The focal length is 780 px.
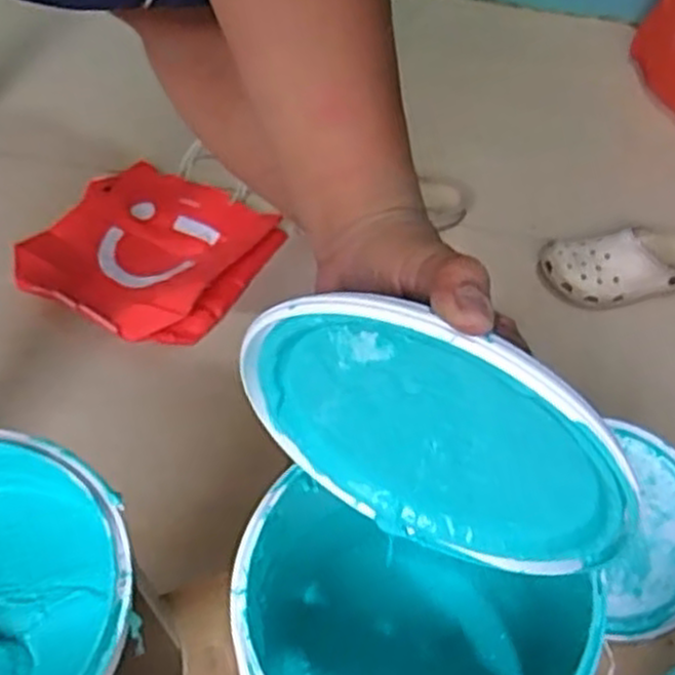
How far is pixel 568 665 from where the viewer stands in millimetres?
490

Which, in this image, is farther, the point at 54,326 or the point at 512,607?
the point at 54,326

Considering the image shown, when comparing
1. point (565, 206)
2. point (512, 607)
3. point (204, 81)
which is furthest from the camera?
point (565, 206)

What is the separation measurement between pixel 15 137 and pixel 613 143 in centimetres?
85.7

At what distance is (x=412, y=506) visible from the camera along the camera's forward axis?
387mm

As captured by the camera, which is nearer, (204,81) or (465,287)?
(465,287)

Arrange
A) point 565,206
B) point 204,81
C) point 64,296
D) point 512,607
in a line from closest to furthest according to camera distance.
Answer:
point 512,607 → point 204,81 → point 64,296 → point 565,206

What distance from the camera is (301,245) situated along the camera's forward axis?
1.032 metres

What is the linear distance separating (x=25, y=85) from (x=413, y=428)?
1.028 m

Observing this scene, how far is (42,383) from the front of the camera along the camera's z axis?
3.040ft

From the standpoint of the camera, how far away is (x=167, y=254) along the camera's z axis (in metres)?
0.995

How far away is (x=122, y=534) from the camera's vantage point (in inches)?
16.12

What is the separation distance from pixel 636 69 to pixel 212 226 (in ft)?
2.390

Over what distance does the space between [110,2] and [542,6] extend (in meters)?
0.955

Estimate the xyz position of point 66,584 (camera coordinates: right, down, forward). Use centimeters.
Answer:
(-14.0, 13.1, 44.1)

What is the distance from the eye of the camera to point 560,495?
12.33 inches

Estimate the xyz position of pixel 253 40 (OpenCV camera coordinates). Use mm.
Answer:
(-34, -130, 351)

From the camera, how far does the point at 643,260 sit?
0.907 meters

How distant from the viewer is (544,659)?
19.62 inches

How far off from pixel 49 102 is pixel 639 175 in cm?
85.1

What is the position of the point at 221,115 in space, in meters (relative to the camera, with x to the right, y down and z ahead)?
(-0.098, -0.196, 0.715)

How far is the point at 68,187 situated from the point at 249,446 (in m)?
0.486

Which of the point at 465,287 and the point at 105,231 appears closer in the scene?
the point at 465,287
